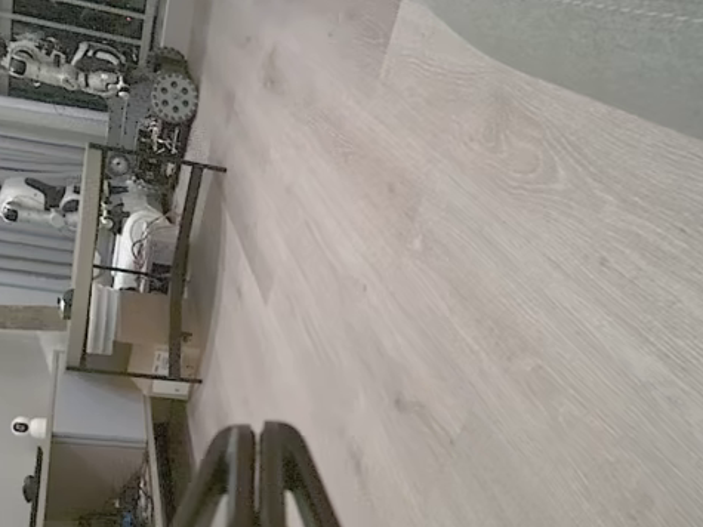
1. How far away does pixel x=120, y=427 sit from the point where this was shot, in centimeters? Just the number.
242.4
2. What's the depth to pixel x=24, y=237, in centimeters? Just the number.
379.7
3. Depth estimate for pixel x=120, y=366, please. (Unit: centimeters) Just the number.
249.3
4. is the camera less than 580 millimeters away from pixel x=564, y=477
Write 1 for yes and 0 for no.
0
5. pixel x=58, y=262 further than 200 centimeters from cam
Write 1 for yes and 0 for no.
1
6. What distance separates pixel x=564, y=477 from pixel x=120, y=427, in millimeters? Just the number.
1957
